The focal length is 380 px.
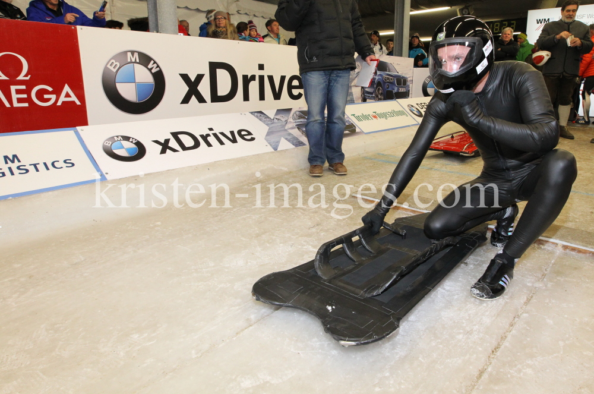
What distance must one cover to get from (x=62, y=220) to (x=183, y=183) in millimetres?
1032

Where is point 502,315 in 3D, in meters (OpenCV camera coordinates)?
(0.90, 0.52, 1.69)

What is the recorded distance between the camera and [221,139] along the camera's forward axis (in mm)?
4199

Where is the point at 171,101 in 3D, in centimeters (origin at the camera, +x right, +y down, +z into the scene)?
(-135, -102, 411)

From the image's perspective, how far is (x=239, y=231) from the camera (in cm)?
271

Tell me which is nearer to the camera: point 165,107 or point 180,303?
point 180,303

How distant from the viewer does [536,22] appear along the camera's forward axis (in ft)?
45.7

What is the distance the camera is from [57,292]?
1945 mm

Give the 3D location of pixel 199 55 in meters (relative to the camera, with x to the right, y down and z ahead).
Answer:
(-1.09, -1.57, 4.26)

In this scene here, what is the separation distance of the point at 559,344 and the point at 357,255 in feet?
3.08

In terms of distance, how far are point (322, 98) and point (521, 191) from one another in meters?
2.41

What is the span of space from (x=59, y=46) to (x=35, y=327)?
272cm

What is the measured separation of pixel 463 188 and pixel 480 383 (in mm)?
1264

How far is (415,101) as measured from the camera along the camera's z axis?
765cm

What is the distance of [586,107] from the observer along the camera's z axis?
24.9ft

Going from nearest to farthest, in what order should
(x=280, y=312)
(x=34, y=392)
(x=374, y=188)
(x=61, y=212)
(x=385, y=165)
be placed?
(x=34, y=392) < (x=280, y=312) < (x=61, y=212) < (x=374, y=188) < (x=385, y=165)

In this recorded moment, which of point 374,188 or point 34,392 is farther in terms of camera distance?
point 374,188

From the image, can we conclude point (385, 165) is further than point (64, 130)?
Yes

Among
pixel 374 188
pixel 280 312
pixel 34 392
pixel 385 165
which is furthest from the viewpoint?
pixel 385 165

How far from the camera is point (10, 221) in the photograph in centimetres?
263

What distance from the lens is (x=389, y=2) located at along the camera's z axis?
1564cm

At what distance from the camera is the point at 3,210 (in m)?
2.64

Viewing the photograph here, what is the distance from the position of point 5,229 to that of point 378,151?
4.35 metres
